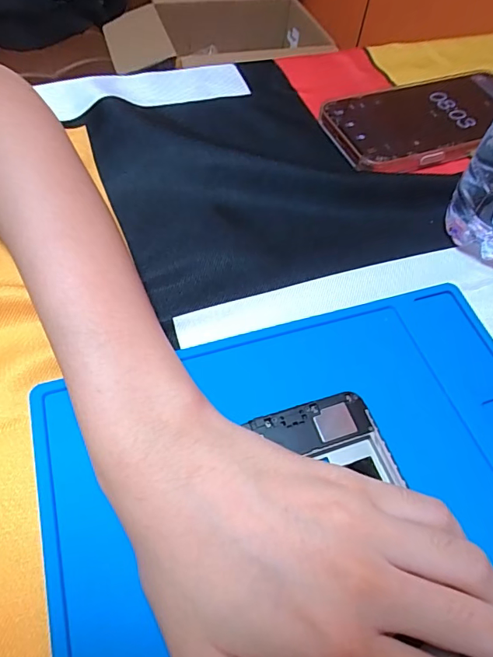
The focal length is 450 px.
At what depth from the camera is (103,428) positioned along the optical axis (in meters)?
0.164

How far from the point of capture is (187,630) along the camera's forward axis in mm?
142

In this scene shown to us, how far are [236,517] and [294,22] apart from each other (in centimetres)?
107.5

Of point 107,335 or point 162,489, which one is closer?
point 162,489

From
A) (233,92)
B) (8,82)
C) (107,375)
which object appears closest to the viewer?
(107,375)

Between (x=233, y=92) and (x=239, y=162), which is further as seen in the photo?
(x=233, y=92)

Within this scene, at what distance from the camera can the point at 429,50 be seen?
1.344 ft

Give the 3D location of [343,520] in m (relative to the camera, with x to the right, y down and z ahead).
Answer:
(0.031, 0.062, 0.146)

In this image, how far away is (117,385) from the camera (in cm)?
17.0

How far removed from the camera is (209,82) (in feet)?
1.184

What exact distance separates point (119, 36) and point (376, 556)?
3.398ft

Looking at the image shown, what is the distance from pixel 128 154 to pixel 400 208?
0.180m

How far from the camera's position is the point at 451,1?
993 mm

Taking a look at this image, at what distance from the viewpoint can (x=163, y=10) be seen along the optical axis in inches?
33.52

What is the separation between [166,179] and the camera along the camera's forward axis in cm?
28.9

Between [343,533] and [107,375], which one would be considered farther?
[107,375]

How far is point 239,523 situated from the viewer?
0.147m

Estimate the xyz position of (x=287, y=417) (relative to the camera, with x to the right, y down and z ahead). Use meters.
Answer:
(0.018, 0.040, 0.201)

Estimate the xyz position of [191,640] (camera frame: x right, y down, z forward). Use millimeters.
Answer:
(-17, 97, 141)

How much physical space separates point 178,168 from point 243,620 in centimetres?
25.1

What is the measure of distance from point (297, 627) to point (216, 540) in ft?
0.110

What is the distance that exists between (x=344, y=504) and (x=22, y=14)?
1.309 m

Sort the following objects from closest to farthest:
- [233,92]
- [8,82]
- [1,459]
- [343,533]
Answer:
[343,533] → [1,459] → [8,82] → [233,92]
